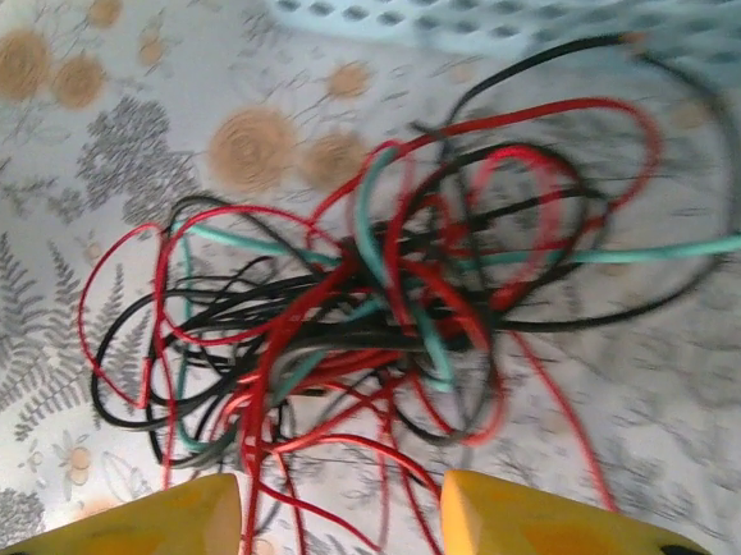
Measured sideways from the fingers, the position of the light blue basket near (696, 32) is 116mm to the right.
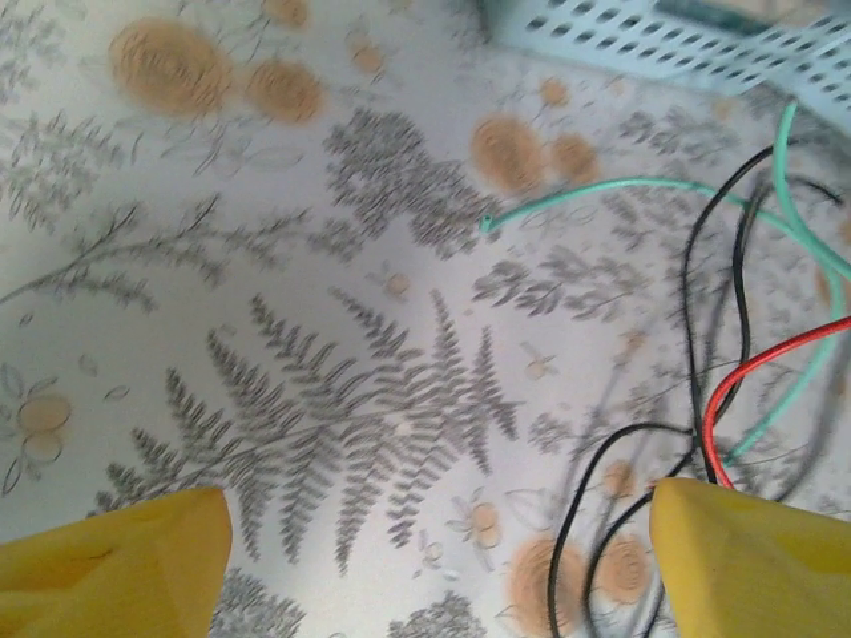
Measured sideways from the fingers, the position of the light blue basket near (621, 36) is 94mm to the right.
